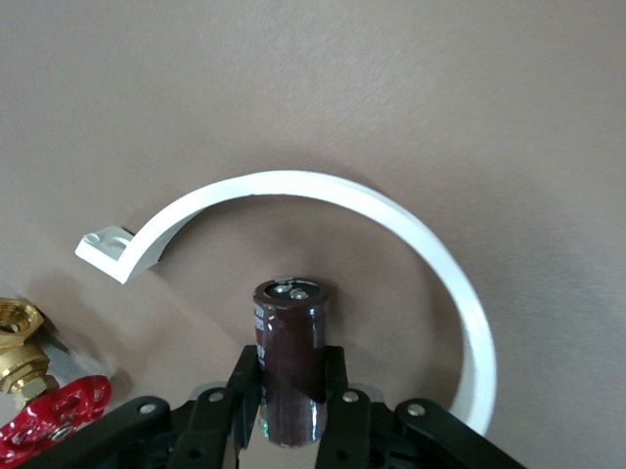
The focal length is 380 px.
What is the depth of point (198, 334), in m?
0.180
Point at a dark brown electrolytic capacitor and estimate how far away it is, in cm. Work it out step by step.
Pixel: (291, 331)
Edge pixels: (290, 278), (290, 447)
Apparent size = 447 − 278 = 169 px
Real size ≈ 6.5 cm
Depth = focal length × real size / apparent size = 380 × 6.5 / 169 = 14.6 cm
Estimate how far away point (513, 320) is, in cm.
15.4
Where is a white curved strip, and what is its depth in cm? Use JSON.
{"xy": [391, 220], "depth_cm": 13.3}
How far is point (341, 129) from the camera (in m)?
0.147
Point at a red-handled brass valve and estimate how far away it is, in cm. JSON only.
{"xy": [54, 410], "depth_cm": 16.1}
